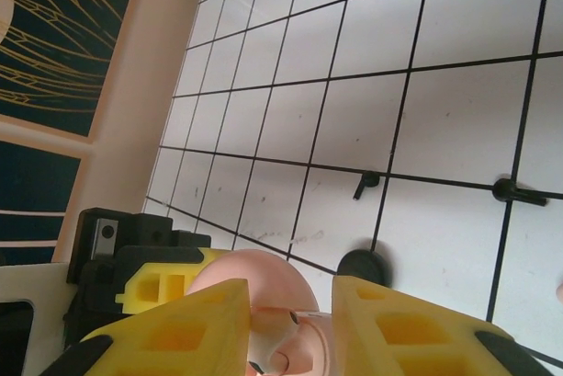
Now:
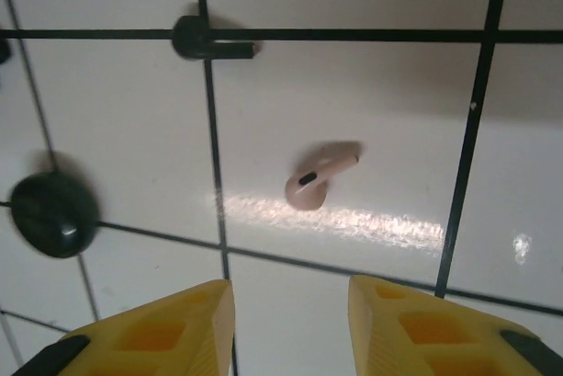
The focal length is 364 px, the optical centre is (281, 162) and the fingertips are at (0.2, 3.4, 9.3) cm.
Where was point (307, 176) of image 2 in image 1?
out of view
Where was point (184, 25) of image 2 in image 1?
[501, 183]
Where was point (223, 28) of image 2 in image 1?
[523, 188]
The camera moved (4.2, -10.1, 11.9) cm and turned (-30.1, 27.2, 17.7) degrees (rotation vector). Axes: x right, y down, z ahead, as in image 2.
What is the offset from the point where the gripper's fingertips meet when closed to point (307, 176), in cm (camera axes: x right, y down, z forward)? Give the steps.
Same point in image 1: out of view, so can't triangulate
Estimated depth ≈ 13.8 cm
Right of the camera = (x - centre x) × depth / focal length = (307 - 281) × 13.8 / 364 = 1.0 cm
Down from the camera = (y - centre y) × depth / focal length = (176 - 162) × 13.8 / 364 = 0.5 cm
From the fingertips = (right, down, depth) - fingertips = (1.0, 0.5, 13.8) - (0.2, 3.4, 9.3) = (0.8, -2.9, 4.5) cm
Is that point where the fingertips would close? no
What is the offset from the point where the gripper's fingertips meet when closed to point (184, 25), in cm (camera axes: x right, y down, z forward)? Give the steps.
Same point in image 1: (501, 183)
Lens distortion: small
Without the rotation = (501, 183) rotated by (30.1, -27.2, -17.7) degrees = (287, -54)
Shift in x = 287 - 184 = 103 px
Pixels from centre = 287 - 281 = 6 px
Depth = (focal length × move right - pixels from centre × move ahead) / shift = (364 × 4.2 - 6 × 11.9) / 103 = (1528.8 - 71.4) / 103 = 1457.4 / 103 = 14.1 cm
Right of the camera = (x - centre x) × depth / focal length = (184 - 281) × 14.1 / 364 = -3.8 cm
Down from the camera = (y - centre y) × depth / focal length = (25 - 162) × 14.1 / 364 = -5.3 cm
From the fingertips = (right, down, depth) - fingertips = (-3.8, -5.3, 14.1) - (0.2, 3.4, 9.3) = (-4.0, -8.7, 4.8) cm
Is that point where the fingertips would close? no
